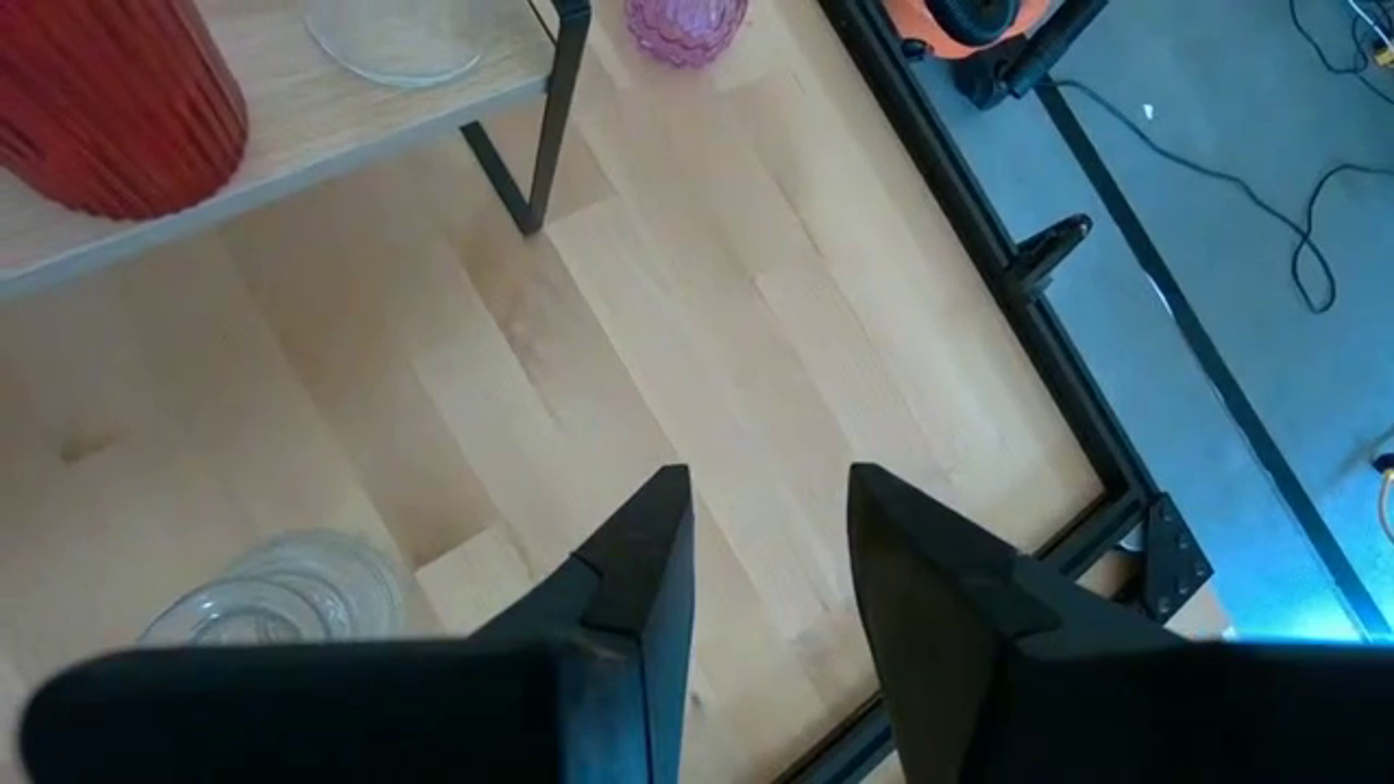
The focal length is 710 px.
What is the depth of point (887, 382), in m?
0.43
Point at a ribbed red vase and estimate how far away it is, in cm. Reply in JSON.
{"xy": [123, 107], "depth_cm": 15.6}
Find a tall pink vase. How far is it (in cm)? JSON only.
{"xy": [680, 35], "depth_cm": 40.6}
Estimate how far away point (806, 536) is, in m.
0.40
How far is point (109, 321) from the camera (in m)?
0.32
